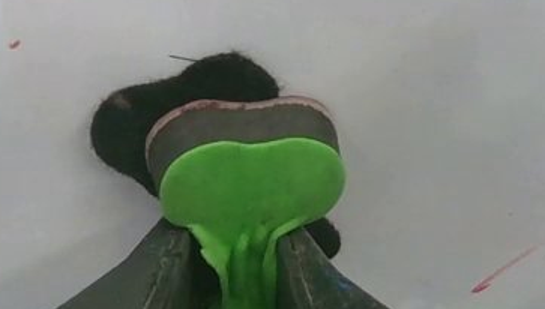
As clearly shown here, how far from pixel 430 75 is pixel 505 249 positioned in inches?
2.60

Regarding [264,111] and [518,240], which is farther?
[518,240]

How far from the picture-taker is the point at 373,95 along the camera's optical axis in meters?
0.133

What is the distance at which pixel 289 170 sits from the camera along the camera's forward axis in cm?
12.1

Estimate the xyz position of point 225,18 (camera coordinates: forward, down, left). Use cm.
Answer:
(11.6, -2.4, 0.8)

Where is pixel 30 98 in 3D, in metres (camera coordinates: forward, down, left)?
(0.120, -0.011, 0.046)

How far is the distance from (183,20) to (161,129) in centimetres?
2.2

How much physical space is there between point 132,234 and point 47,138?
0.104ft

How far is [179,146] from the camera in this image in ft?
0.387

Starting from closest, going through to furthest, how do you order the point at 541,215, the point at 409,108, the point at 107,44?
the point at 107,44 < the point at 409,108 < the point at 541,215

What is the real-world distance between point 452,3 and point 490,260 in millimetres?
83

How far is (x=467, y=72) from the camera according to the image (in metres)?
0.133

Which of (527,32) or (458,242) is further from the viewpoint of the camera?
(458,242)

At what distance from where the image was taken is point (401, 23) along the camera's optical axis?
0.402ft

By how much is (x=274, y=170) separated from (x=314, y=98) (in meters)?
0.018

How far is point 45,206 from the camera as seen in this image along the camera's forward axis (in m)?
0.139

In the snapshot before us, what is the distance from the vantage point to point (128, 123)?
0.413ft

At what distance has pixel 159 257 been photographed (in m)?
0.113

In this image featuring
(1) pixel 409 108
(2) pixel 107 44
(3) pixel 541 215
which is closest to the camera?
(2) pixel 107 44

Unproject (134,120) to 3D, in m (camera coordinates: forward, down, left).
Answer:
(0.126, -0.007, 0.027)

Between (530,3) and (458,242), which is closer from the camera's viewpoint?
(530,3)

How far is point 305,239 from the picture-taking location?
0.126 metres

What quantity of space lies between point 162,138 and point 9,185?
3.8 cm
